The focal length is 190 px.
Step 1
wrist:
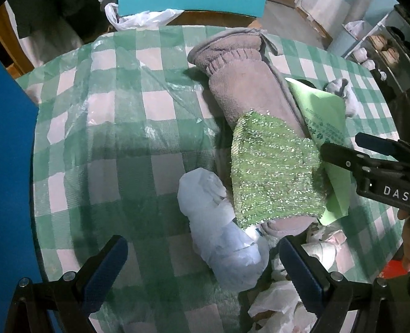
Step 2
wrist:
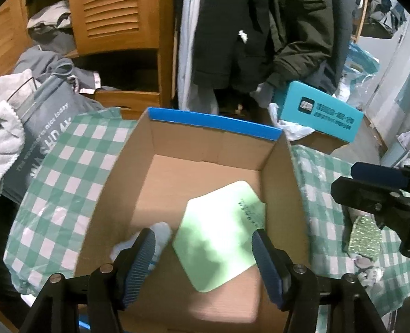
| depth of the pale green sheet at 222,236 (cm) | 27 |
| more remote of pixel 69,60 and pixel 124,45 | pixel 124,45 |
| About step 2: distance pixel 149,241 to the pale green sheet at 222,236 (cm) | 19 |
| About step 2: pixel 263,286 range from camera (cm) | 23 |
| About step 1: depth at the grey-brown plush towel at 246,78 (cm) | 14 |
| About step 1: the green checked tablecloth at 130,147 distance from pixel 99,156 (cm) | 3 |
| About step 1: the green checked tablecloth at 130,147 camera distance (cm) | 15 |
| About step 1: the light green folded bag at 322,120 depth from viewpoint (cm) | 16 |
